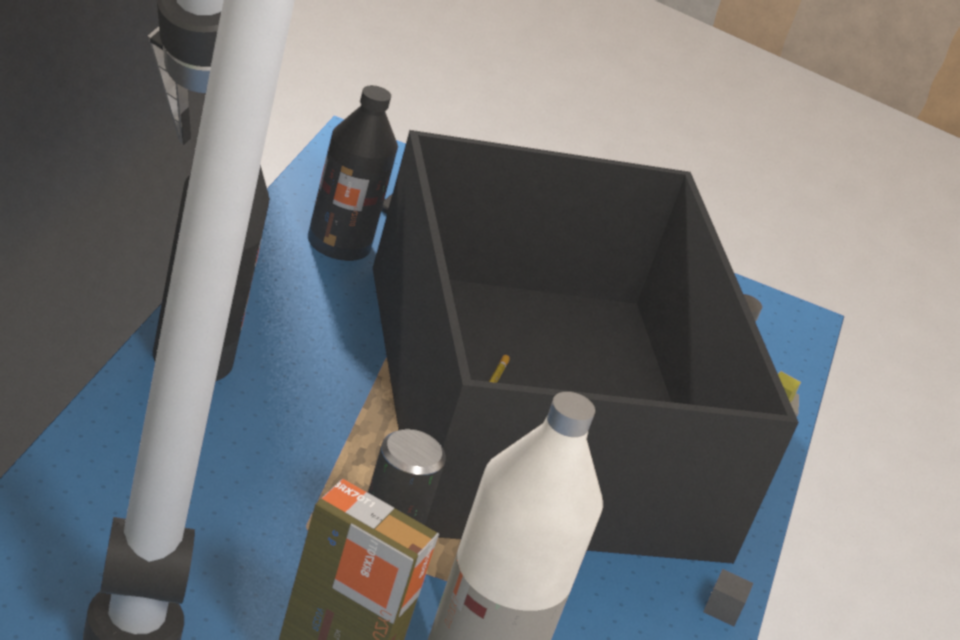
Looking at this photo, is the point at [642, 160] or the block at [728, 597] farther from where the picture was taken? Answer: the point at [642, 160]
Looking at this photo, is the point at [417, 264] or the bottle at [525, 533] farther from where the picture was taken? Answer: the point at [417, 264]
Looking at this photo, is the point at [227, 29] or the point at [605, 227] farther from where the picture was taken? Answer: the point at [605, 227]
